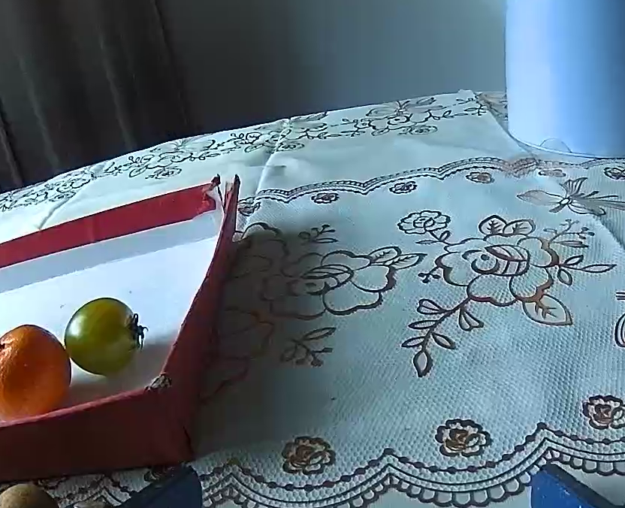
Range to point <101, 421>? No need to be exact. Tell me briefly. About 17 centimetres from the camera.
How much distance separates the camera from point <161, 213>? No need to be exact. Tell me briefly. I'd say 34 centimetres.
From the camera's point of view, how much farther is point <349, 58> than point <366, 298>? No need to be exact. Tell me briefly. The gap is 83 centimetres.
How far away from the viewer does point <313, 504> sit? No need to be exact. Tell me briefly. I'd estimate 16 centimetres.
